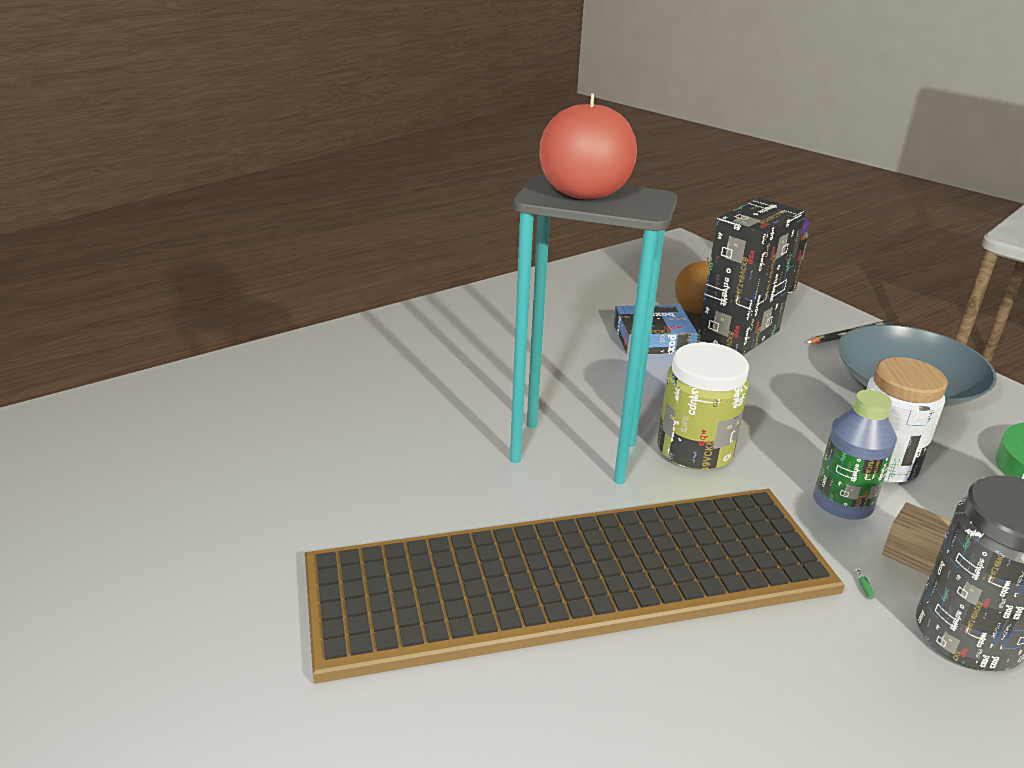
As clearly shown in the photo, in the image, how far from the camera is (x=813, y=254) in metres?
2.995

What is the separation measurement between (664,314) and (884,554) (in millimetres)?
427

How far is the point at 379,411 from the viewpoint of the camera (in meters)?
0.941

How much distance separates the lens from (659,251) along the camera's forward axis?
787 mm

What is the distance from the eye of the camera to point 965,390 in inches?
39.32

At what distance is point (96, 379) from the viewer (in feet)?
7.073

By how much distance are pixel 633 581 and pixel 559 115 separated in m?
0.386

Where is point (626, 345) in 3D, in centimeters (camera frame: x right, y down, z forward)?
(14.0, -4.7, 106.6)

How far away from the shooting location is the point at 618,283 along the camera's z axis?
1.239 metres

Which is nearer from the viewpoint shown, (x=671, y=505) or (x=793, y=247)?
(x=671, y=505)

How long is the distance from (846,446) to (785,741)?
28.3cm

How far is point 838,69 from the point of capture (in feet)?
12.541

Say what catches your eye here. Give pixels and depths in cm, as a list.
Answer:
- box [750, 274]: 101.6 cm
- jar [910, 411]: 81.5 cm

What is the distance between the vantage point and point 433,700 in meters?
0.628

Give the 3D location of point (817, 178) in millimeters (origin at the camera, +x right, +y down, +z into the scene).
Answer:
(1298, -873, 3701)

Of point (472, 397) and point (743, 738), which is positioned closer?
point (743, 738)

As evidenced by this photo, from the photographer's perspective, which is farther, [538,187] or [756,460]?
[756,460]

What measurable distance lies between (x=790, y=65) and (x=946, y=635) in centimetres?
379.6
